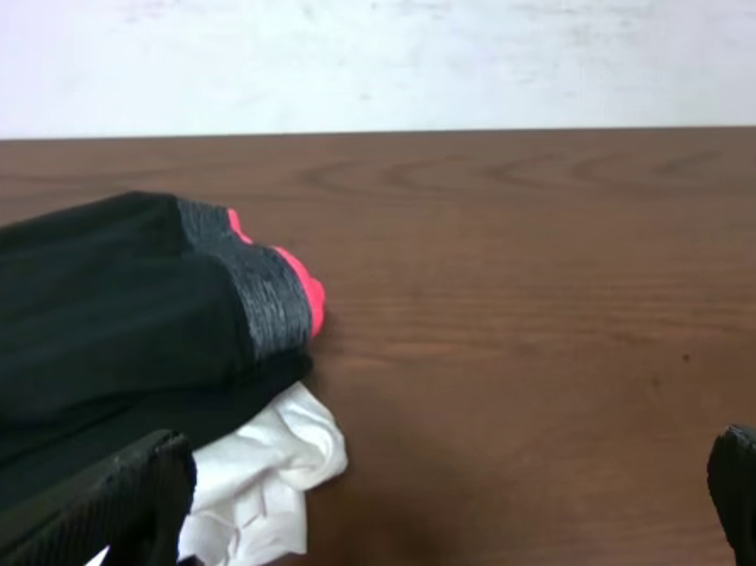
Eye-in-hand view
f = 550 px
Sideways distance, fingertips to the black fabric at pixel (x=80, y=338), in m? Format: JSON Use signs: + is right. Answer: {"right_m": -0.173}
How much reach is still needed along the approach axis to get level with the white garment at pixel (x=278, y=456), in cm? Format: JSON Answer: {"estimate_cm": 14.0}
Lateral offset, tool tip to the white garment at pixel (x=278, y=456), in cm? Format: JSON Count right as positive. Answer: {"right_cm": -9.1}
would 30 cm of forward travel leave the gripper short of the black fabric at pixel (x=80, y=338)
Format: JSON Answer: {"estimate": false}
